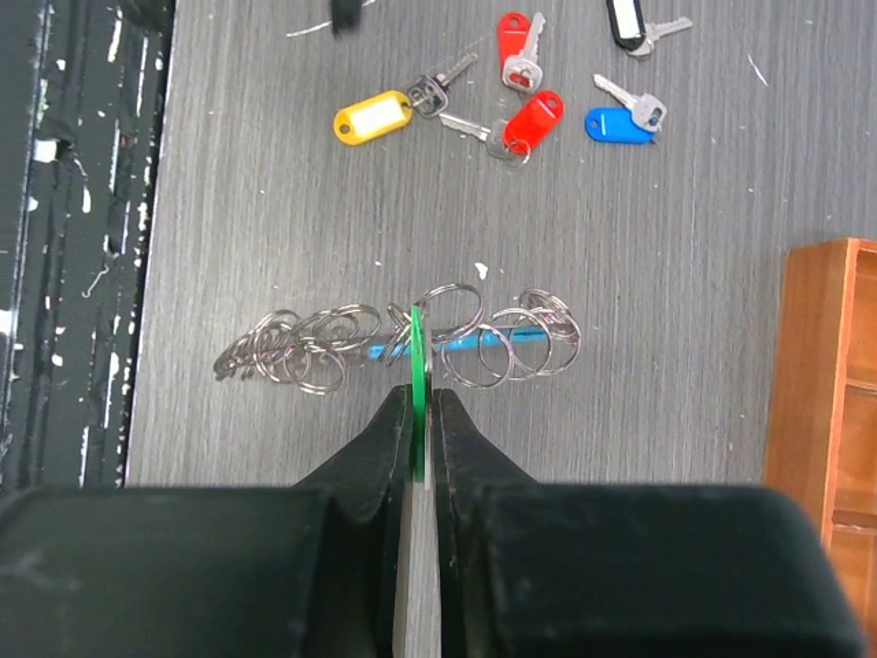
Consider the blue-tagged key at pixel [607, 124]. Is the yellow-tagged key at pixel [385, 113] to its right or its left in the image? left
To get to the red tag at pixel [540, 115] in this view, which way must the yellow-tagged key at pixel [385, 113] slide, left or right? right
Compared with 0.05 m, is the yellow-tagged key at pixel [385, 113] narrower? yes
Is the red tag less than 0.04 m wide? yes
